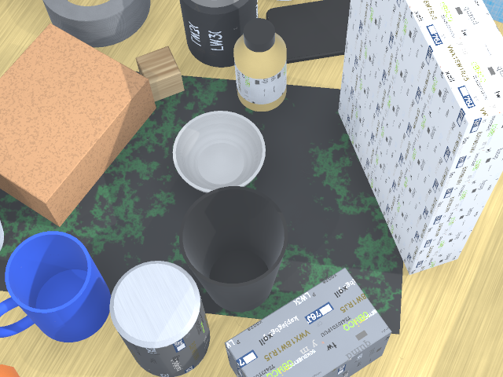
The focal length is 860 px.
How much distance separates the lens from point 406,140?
2.275 feet

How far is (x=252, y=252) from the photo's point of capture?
0.827 m

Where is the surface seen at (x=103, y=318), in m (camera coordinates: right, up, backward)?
(-0.137, -0.120, -0.798)

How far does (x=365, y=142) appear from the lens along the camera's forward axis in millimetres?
822

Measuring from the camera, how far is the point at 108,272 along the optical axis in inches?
32.59

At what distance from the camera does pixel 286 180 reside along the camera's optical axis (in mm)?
863

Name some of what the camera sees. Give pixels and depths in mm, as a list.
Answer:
- cup (234, 245): 820 mm

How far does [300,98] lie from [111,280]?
10.67 inches

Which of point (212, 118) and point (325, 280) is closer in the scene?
point (325, 280)

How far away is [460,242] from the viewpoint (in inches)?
30.57

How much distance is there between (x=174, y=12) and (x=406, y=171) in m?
0.367

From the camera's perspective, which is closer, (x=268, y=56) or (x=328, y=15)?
(x=268, y=56)

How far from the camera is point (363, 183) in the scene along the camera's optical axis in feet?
2.818

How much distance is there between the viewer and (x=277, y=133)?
2.909 ft

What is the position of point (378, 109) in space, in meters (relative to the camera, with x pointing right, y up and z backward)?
(0.110, 0.068, -0.746)

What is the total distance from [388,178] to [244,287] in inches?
6.94

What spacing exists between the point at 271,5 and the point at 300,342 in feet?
1.353

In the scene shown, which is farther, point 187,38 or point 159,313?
point 187,38
